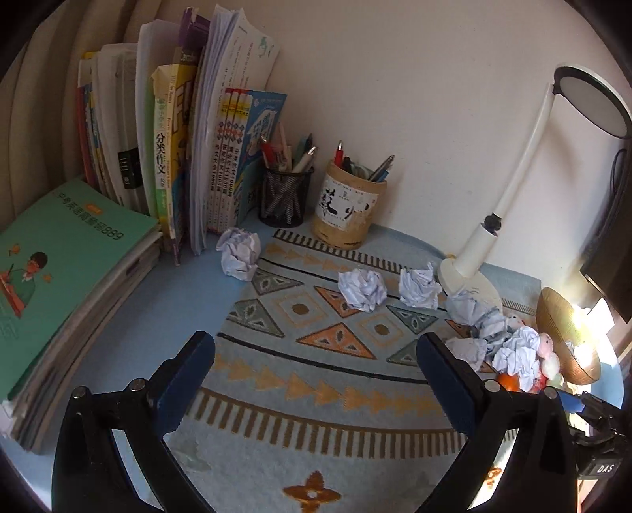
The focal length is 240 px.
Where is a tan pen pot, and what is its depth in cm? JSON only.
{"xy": [348, 211], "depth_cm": 34.9}
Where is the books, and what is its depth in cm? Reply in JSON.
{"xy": [178, 158], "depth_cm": 21.6}
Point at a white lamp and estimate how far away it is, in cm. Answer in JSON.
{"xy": [486, 241], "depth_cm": 34.8}
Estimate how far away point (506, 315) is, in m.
0.368
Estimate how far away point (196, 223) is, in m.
0.268
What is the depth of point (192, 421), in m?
0.147
